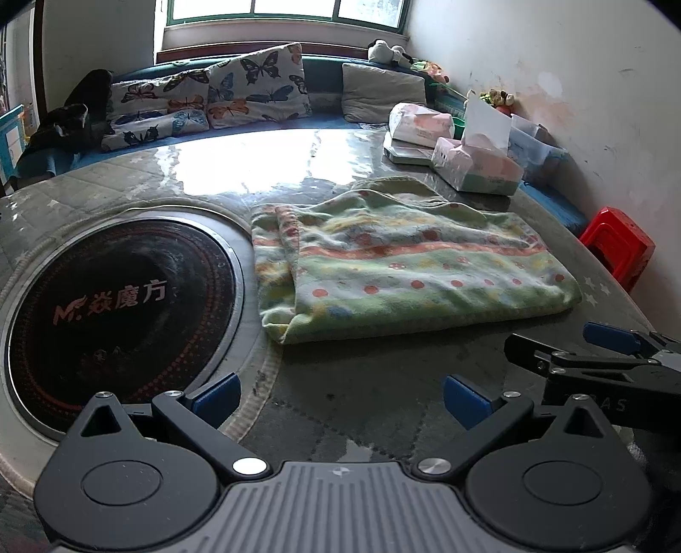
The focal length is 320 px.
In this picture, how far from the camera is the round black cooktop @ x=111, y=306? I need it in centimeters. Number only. 20.7
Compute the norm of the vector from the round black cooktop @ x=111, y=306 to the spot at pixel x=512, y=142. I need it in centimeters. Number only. 181.9
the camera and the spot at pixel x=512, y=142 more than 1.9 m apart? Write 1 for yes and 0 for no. 0
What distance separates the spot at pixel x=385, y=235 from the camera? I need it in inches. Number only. 10.4
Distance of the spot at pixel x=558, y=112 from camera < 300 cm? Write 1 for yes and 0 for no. 1
